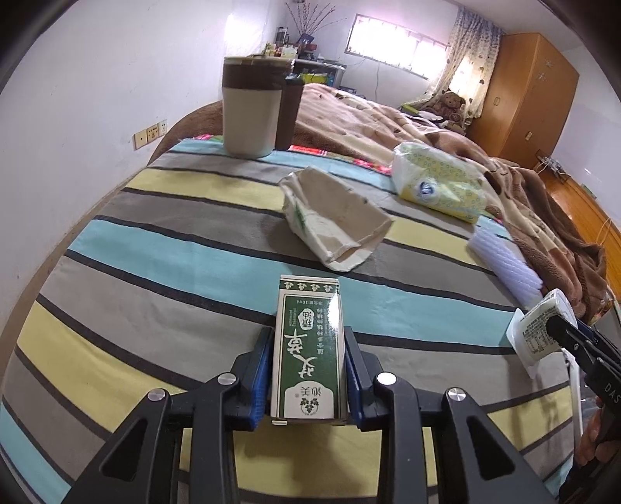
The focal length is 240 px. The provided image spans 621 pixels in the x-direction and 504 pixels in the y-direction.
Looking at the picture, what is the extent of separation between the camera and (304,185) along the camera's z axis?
190 mm

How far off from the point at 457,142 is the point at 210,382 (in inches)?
37.43

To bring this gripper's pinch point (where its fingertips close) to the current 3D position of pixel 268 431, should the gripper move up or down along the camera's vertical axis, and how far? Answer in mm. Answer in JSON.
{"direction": "down", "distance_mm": 45}

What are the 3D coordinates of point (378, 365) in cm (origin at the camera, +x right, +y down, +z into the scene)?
(2.8, 3.8, 8.8)

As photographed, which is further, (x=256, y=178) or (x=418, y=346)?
(x=256, y=178)

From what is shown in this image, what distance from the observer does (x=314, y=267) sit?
173 millimetres

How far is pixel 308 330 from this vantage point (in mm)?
101

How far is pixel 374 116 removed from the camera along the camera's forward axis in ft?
2.727

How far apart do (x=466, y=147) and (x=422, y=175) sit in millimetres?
643

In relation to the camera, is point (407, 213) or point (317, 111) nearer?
point (407, 213)

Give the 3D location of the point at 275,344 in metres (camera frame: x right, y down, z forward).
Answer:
(-0.014, 0.030, 0.096)

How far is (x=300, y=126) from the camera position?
17.07 inches

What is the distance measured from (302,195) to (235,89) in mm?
157

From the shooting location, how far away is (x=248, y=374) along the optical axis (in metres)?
0.080

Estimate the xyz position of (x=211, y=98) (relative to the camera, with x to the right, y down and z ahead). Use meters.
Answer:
(-0.657, -1.188, 1.210)

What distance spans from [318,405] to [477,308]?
18.3cm

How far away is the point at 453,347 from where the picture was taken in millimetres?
149

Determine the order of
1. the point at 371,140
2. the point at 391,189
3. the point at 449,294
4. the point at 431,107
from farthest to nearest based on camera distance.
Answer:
1. the point at 431,107
2. the point at 371,140
3. the point at 391,189
4. the point at 449,294

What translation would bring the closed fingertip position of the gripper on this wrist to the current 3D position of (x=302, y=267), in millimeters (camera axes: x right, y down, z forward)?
(-4, -38, 41)

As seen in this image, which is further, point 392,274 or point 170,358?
point 392,274

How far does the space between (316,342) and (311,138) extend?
0.437m

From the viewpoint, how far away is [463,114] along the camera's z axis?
161.4 cm

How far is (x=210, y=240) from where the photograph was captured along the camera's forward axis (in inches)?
6.73

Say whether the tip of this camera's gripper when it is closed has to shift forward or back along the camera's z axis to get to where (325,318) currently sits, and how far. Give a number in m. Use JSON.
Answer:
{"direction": "back", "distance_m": 0.025}

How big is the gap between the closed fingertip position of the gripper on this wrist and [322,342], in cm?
3.4

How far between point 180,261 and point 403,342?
0.164 metres

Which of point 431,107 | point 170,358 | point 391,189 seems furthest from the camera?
point 431,107
